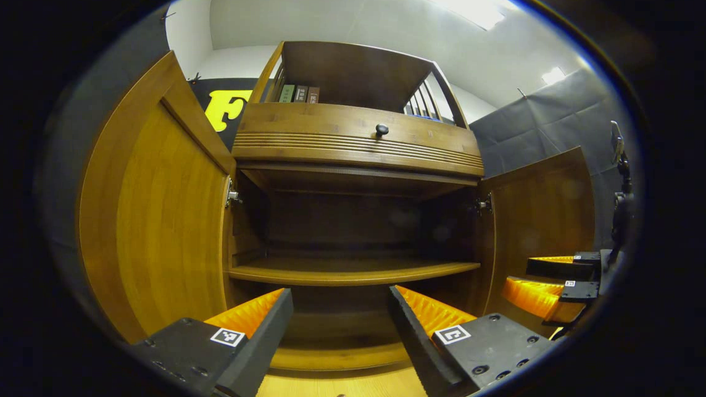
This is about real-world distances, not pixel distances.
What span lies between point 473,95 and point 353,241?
2590 millimetres

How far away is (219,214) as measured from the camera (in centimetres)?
24.4

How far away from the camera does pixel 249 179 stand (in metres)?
0.39

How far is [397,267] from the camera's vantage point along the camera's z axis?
425 mm

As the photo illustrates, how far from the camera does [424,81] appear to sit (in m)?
0.66

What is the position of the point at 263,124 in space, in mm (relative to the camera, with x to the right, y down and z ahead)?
(-172, -166, 334)

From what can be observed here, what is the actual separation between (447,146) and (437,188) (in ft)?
0.47

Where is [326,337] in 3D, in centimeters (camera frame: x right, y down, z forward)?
(-6.6, 47.2, 44.9)

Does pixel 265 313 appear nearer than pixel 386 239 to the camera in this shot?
Yes

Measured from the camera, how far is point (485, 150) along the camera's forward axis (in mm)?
1135

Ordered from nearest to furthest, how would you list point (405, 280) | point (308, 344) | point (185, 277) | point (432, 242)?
point (185, 277) → point (405, 280) → point (308, 344) → point (432, 242)

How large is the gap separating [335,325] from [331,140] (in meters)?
0.64

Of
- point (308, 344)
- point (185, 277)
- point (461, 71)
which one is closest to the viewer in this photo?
point (185, 277)

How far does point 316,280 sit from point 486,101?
3039mm

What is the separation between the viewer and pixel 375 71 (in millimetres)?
637

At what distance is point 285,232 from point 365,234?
278 mm

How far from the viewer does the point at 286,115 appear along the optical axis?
0.35 meters

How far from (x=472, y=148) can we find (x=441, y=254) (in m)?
0.37

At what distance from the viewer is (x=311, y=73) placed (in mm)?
640

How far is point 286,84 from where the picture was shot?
61.7 cm

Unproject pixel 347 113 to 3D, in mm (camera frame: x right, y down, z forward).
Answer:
(-9, -200, 377)

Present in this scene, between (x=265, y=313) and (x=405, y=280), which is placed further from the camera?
(x=405, y=280)

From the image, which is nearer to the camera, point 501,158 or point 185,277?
point 185,277
